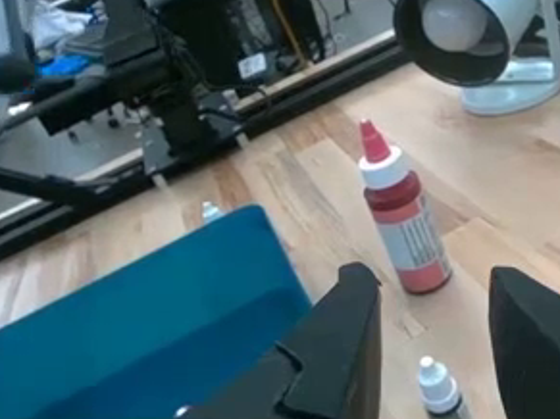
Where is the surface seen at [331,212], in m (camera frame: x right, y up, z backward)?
(0.046, -0.002, -0.538)

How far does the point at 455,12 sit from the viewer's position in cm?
50.5

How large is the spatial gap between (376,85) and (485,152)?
0.883 feet

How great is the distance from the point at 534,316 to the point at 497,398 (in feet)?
0.831

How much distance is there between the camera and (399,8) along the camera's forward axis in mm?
529

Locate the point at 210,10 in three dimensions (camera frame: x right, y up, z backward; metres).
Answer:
(-0.138, 0.411, -1.301)

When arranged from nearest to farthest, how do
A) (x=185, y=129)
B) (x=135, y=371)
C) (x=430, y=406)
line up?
(x=430, y=406) < (x=135, y=371) < (x=185, y=129)

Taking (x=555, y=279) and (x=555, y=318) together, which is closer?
(x=555, y=318)

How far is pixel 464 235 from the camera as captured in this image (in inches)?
16.98

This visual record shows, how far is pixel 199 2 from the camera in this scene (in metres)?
1.285

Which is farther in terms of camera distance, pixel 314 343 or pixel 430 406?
pixel 430 406

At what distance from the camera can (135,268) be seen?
0.453 m

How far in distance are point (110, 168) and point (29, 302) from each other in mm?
258

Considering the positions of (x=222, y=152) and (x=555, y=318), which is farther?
(x=222, y=152)

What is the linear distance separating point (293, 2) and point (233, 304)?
5.248 feet

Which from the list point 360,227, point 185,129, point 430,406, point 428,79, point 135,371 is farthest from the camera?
point 185,129

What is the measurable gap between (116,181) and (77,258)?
0.127 meters

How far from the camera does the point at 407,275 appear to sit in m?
0.394

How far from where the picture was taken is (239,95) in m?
0.865

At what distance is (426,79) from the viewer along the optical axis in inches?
27.75

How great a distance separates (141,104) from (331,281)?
0.400m

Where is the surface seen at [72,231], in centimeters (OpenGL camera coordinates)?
(-23.3, -2.4, -75.7)

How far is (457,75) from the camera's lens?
0.539 metres
